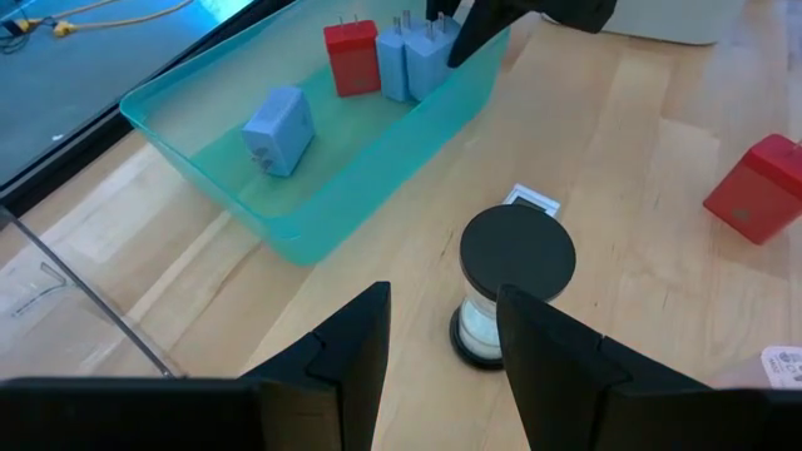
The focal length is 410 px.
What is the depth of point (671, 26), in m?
0.398
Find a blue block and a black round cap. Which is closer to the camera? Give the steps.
Blue block: pixel (280, 129), depth ≈ 30.0 cm
Black round cap: pixel (516, 244), depth ≈ 16.5 cm
Comparison: 16.5 < 30.0
Closer to the camera: black round cap
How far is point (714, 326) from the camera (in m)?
0.243
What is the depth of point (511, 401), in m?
0.225
